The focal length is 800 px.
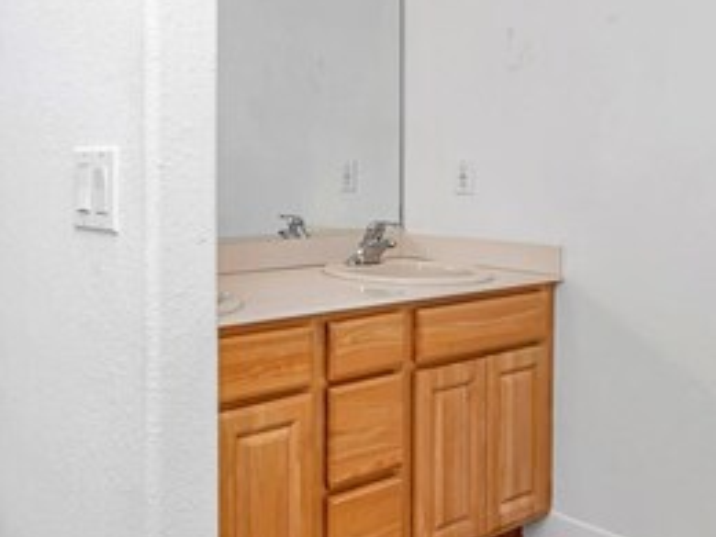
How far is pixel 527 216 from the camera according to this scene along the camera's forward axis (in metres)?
2.65

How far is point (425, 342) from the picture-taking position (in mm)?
2159

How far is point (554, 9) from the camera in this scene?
8.24 feet

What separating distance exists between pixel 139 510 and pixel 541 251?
1.80 metres

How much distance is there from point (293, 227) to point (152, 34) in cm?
162

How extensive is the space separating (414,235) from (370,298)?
0.85 m

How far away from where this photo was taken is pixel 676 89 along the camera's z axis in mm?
2331

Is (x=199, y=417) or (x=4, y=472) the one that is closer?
(x=199, y=417)

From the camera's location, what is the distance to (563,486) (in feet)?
8.79

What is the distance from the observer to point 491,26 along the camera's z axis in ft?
8.68

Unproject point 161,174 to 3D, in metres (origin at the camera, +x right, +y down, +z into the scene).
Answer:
(-0.25, -0.12, 0.98)

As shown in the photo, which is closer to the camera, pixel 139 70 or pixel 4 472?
pixel 139 70

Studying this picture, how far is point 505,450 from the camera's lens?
8.12ft

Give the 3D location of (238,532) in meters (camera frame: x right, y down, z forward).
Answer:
(-0.27, 0.55, 1.75)

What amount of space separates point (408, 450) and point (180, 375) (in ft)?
3.94

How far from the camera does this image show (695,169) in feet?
7.64

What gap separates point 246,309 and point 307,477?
404 millimetres

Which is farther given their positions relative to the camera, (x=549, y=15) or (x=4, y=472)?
(x=549, y=15)

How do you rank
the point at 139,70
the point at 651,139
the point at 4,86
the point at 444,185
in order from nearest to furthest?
the point at 139,70
the point at 4,86
the point at 651,139
the point at 444,185

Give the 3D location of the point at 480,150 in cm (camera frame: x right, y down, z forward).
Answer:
(37, -39, 272)

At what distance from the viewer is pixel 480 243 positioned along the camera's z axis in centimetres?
273

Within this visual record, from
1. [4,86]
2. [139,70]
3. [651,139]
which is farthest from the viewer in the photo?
[651,139]

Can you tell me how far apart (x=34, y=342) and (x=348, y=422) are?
3.00 ft
